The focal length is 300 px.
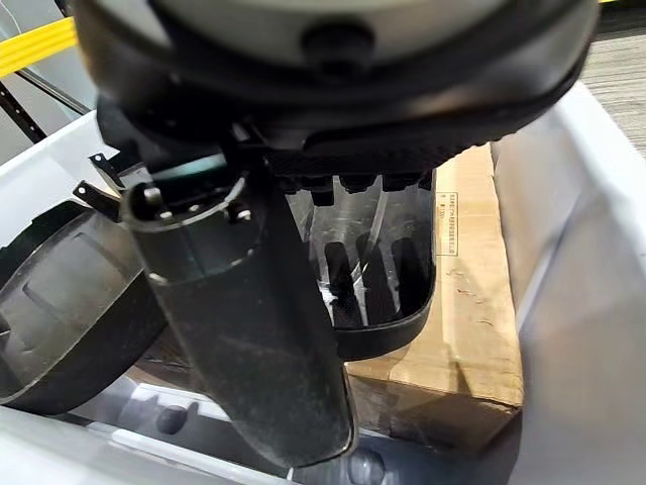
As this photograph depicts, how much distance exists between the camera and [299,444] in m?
0.09

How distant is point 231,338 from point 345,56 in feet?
0.19

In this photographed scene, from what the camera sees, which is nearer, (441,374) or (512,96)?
(512,96)

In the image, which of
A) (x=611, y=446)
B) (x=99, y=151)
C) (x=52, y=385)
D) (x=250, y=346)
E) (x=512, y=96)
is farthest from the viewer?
(x=99, y=151)

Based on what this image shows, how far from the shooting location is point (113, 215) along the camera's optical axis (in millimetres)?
284

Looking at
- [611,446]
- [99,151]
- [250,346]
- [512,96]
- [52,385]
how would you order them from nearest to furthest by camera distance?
[512,96] → [250,346] → [611,446] → [52,385] → [99,151]

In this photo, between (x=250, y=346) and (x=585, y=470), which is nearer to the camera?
(x=250, y=346)

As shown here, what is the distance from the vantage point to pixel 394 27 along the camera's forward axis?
0.04 meters

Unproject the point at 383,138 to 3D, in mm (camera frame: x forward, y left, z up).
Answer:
(57, -12, 21)

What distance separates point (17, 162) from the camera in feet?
1.21

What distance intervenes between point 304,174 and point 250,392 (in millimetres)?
54

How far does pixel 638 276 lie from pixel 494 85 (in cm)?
9.8

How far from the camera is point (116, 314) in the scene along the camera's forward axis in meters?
0.18

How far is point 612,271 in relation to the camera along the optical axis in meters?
0.11

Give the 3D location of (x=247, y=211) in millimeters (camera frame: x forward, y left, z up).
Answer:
(58, 14, 7)

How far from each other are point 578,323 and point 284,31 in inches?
6.01

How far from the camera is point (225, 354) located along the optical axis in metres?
0.07

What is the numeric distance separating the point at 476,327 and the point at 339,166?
0.17m

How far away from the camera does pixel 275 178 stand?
0.07 meters

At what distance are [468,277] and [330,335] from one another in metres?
0.16

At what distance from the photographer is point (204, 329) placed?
0.06 m

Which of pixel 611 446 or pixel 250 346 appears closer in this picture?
pixel 250 346

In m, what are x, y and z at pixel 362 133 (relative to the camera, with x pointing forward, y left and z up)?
(0.055, -0.008, 0.021)
